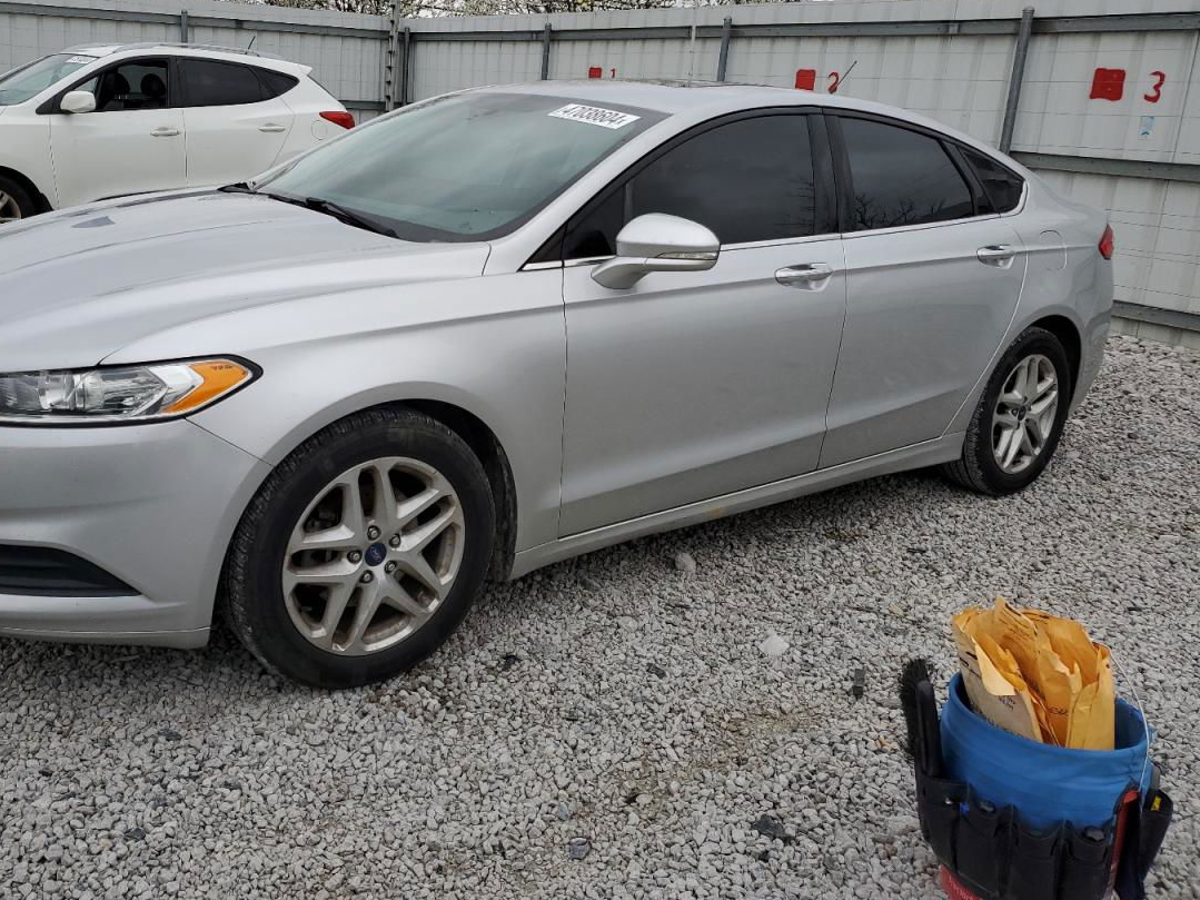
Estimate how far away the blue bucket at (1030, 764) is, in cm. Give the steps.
Opposite edges: (940, 741), (1153, 771)
Physical size ≈ 36.9 cm
Size in the image = sqrt((1153 - 940)^2 + (771 - 741)^2) = 215 px
Focal length ≈ 1110 px
Distance = focal length * physical size / size in the image = 1110 * 36.9 / 215 = 190.5 cm
